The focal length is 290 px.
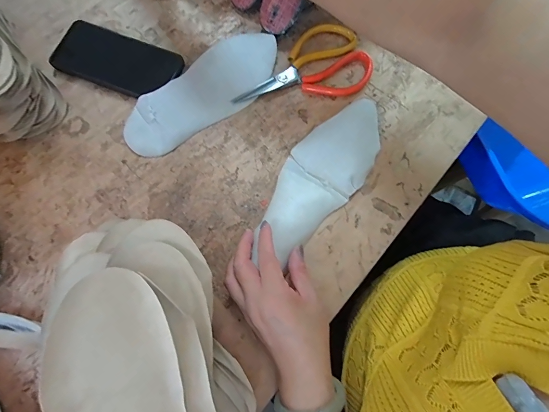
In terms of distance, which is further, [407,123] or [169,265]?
[407,123]

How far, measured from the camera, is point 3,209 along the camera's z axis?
353 mm

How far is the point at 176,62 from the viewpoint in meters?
0.40

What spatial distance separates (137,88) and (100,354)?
1.018ft

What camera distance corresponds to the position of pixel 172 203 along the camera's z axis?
1.177 ft

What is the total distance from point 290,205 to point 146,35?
0.33 metres

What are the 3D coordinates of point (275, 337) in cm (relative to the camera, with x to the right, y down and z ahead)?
(0.1, 12.2, 27.4)

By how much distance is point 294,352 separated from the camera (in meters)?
0.27

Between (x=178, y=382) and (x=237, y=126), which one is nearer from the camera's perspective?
(x=178, y=382)

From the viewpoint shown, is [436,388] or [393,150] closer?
[436,388]

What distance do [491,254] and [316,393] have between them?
19.1 cm

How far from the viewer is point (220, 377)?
10.90 inches

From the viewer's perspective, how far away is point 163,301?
0.25 meters

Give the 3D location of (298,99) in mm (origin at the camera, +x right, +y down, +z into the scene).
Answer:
(32, -143, 396)

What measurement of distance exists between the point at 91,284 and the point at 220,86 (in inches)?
10.76

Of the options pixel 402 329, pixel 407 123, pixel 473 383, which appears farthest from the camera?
pixel 407 123

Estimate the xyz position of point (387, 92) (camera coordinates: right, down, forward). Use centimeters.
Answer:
(15.3, -15.4, 40.1)

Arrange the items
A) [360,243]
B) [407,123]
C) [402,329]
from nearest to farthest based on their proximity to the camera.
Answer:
[402,329] → [360,243] → [407,123]

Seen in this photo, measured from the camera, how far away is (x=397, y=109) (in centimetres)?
39.3

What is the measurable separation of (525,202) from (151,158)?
0.55 metres

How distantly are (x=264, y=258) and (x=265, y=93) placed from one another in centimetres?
22.5

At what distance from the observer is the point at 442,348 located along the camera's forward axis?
0.747 feet

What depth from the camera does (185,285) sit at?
10.47 inches
